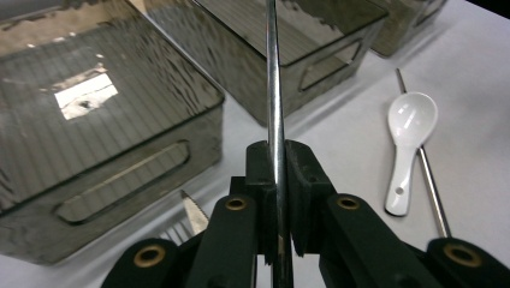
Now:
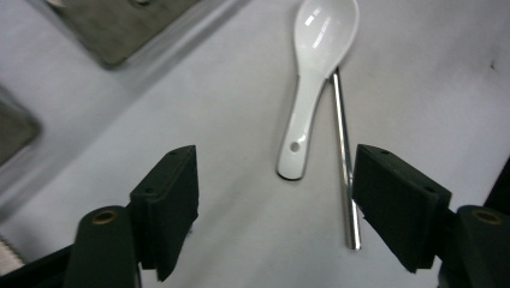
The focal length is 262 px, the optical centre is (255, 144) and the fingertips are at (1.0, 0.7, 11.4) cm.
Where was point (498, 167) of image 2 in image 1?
out of view
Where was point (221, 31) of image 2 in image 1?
[337, 113]
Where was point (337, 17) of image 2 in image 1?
[421, 110]
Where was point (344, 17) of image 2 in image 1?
[426, 110]
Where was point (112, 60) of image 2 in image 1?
[266, 121]
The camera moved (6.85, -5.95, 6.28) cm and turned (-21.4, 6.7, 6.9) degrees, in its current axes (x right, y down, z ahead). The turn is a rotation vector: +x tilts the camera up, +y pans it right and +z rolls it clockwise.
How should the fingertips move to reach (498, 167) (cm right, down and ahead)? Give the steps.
Match in image 1: out of view, so can't triangulate
Depth ≈ 18.9 cm
Right of the camera ≈ 17.8 cm
Down from the camera ≈ 1.7 cm
From the fingertips = (right, down, depth) − fingertips = (17.8, 1.7, 18.9) − (1.0, 0.7, 11.4) = (16.8, 1.0, 7.5) cm
Between the fingers? no
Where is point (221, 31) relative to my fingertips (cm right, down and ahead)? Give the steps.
Match in image 1: (337, 113)
Lens distortion: small
Corrected for the turn = (337, 113) rotated by (21.4, -6.7, -6.9) degrees = (302, -3)
Shift in x = 302 − 221 = 81 px
Pixels from centre = 302 − 255 = 47 px
Depth = (focal length × move right − pixels from centre × move ahead) / shift = (262 × 6.85 − 47 × 6.28) / 81 = (1794.7 − 295.16) / 81 = 1499.54 / 81 = 18.5 cm
Right of the camera = (x − centre x) × depth / focal length = (221 − 255) × 18.5 / 262 = -2.4 cm
Down from the camera = (y − centre y) × depth / focal length = (31 − 144) × 18.5 / 262 = -8.0 cm
From the fingertips = (right, down, depth) − fingertips = (-2.4, -8.0, 18.5) − (1.0, 0.7, 11.4) = (-3.4, -8.7, 7.1) cm
Between the fingers? no
